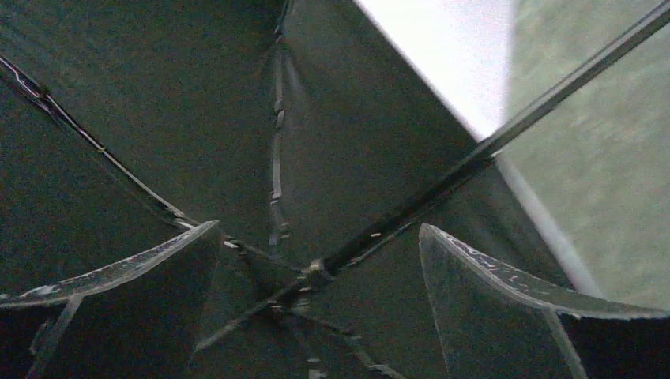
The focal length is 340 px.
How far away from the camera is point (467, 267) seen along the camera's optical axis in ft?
0.319

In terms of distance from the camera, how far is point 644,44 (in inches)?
13.37

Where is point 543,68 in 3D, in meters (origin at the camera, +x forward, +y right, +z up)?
(0.468, 0.290, 0.171)

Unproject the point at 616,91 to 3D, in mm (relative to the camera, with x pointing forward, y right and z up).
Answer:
(372, 312, 110)

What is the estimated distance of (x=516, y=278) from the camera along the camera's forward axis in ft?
0.287

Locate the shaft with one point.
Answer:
(490,145)

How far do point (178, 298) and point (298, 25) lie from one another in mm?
486

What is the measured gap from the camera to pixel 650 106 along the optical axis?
0.341m

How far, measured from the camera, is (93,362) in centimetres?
7.2

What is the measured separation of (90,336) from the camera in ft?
0.230

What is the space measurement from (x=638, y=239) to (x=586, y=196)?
2.94 inches

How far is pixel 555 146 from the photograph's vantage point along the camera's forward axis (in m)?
0.465

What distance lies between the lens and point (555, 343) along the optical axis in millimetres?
59

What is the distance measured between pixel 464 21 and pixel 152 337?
0.583 metres

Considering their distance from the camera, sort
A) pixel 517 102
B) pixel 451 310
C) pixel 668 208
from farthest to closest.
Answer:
1. pixel 517 102
2. pixel 668 208
3. pixel 451 310

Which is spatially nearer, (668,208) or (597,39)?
(668,208)

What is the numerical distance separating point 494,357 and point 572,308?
0.028 m

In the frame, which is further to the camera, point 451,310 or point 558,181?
point 558,181
